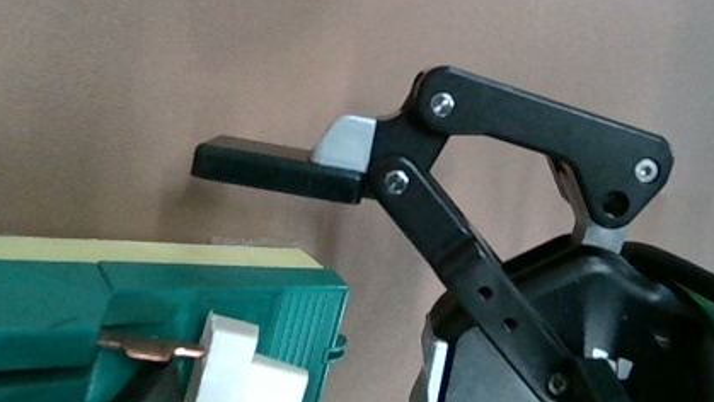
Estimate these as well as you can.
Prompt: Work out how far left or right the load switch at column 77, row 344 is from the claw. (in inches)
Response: 2.0 to the left

